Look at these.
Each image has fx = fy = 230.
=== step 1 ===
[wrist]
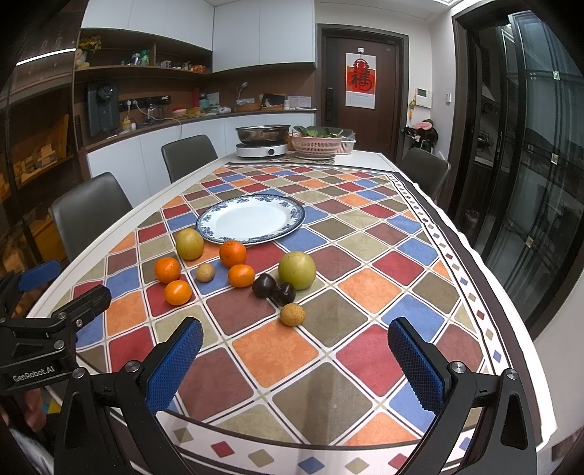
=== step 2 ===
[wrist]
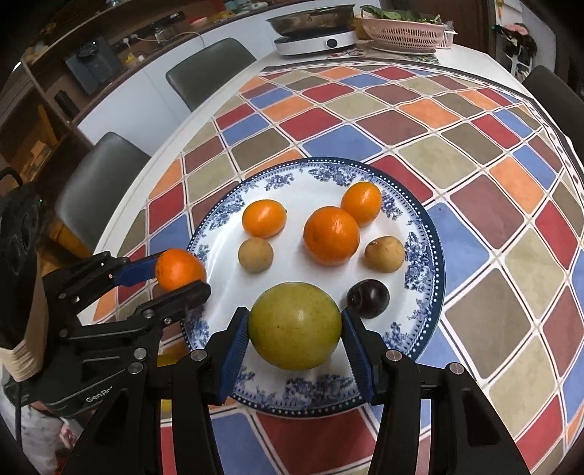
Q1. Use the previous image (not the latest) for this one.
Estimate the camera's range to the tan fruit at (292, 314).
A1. Around 230 millimeters.

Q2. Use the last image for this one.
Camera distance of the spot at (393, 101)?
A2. Somewhere near 249 millimeters.

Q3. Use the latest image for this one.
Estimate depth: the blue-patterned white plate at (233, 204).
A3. 214 millimeters from the camera.

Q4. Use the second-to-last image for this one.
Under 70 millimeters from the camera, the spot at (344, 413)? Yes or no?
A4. No.

